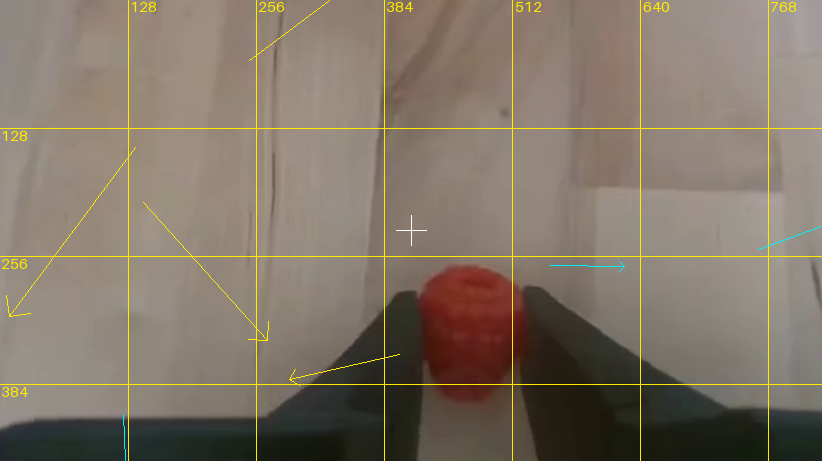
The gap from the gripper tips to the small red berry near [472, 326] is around 1.6 cm.
